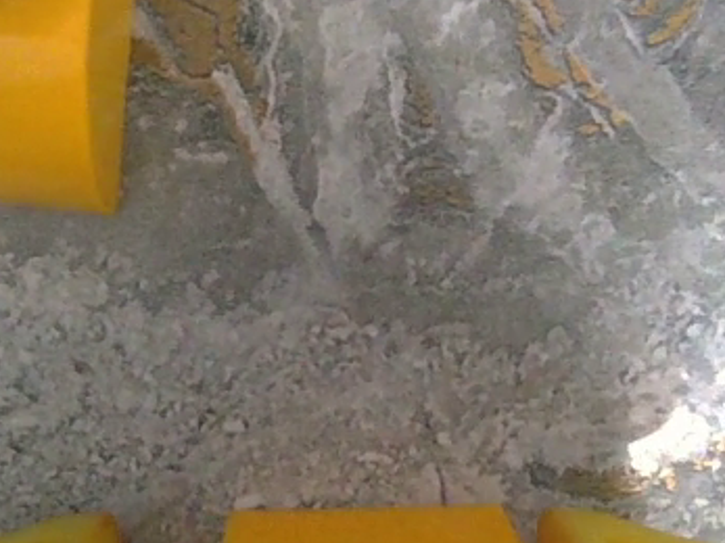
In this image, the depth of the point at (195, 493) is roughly 9.3 cm.
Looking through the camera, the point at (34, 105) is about 6.7 cm away.
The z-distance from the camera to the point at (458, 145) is 8.9 cm.
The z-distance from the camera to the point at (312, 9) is 8.5 cm.
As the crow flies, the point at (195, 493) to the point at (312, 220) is 3.4 cm.
